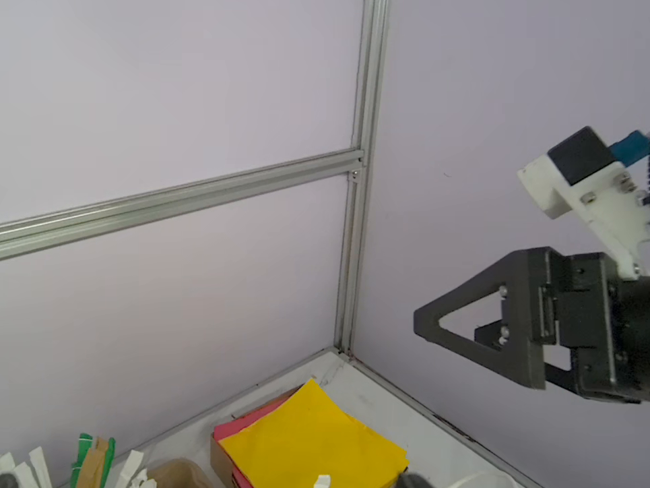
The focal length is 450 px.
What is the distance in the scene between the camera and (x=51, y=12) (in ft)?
1.46

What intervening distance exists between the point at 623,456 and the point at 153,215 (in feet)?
2.34

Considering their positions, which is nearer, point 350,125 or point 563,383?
point 563,383

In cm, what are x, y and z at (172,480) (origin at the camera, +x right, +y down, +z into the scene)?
(-21.7, 31.5, 61.3)

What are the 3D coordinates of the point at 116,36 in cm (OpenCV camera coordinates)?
(-25.2, -23.5, 50.5)

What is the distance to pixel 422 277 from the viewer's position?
88.6cm

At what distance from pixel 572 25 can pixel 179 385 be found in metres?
0.73

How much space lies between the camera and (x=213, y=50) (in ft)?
2.01

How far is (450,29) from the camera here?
745 millimetres

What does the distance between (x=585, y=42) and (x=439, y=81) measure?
0.19 metres

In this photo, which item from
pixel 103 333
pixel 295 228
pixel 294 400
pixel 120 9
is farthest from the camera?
pixel 295 228

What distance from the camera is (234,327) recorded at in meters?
0.81

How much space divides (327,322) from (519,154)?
0.48 metres

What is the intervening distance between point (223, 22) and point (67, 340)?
0.47 metres

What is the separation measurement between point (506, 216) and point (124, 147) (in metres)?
0.56

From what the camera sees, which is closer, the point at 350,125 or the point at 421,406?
the point at 350,125

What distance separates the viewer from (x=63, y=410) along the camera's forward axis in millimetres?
598

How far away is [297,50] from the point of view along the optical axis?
72.3 cm

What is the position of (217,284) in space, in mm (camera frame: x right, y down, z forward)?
(-184, 63, 747)

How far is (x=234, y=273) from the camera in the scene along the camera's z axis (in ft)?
2.51

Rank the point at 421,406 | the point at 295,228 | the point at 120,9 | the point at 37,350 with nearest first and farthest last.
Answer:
the point at 120,9
the point at 37,350
the point at 295,228
the point at 421,406

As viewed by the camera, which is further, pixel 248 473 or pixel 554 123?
pixel 554 123

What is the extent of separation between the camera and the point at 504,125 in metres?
0.73
